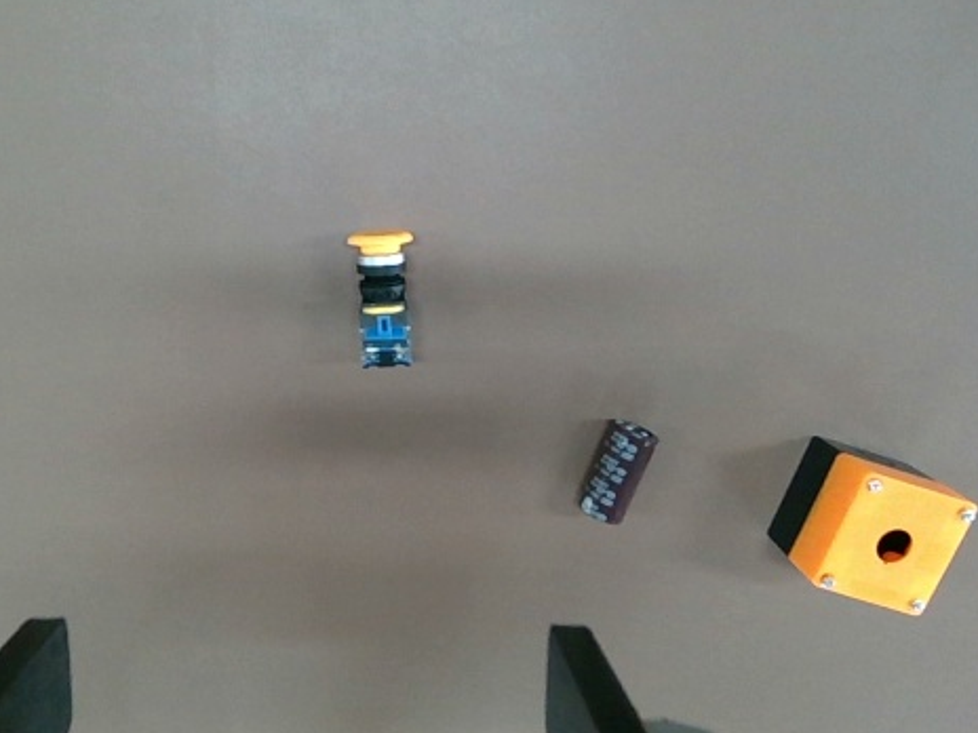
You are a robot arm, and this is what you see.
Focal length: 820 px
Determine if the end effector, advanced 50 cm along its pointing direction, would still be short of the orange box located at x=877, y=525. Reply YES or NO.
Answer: NO.
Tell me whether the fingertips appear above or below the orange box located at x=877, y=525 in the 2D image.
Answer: Below.
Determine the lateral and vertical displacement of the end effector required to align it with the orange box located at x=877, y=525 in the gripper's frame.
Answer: Right 12.3 in, then down 3.2 in.
